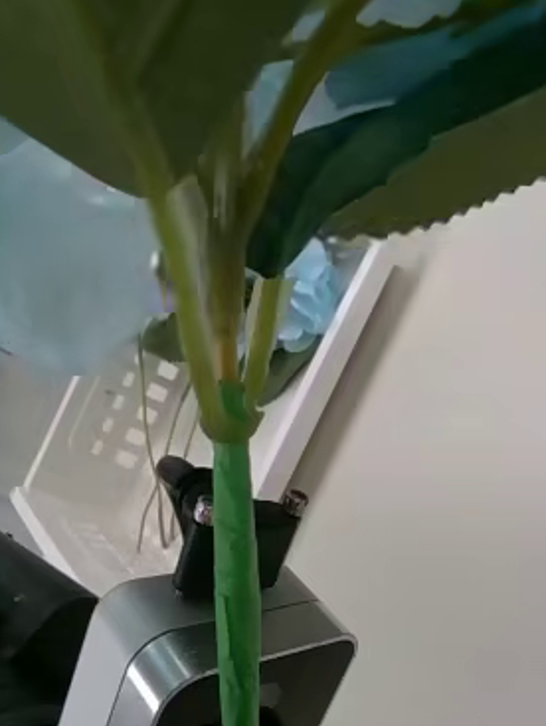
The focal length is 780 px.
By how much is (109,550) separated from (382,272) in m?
0.337

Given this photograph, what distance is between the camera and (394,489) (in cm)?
52.0

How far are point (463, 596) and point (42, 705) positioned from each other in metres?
0.303

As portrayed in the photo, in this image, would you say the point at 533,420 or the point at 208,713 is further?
the point at 533,420

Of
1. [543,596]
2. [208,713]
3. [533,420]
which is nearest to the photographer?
[208,713]

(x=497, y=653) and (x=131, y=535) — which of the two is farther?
(x=131, y=535)

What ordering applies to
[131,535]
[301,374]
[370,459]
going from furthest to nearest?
1. [131,535]
2. [301,374]
3. [370,459]

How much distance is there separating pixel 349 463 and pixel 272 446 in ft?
0.284

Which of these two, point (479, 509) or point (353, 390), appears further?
point (353, 390)

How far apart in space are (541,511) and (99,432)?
47.1 cm

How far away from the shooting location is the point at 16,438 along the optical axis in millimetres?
2218

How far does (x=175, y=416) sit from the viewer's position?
79.4cm

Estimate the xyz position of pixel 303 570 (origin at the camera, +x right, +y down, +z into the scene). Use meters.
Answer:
(0.022, 0.152, 0.556)

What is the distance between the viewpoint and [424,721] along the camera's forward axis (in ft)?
1.388

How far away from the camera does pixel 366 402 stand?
0.581 metres

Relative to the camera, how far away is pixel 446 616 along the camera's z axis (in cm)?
44.4

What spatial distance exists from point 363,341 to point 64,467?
1.087 ft

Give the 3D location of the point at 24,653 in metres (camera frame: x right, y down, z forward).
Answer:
(-0.075, 0.088, 0.226)

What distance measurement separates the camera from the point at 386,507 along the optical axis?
1.704 feet

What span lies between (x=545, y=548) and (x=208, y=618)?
1.114 feet

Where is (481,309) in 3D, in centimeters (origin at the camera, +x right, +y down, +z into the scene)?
(13.9, -3.5, 53.0)

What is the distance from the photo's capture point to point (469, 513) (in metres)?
0.463

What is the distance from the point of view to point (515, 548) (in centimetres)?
42.8
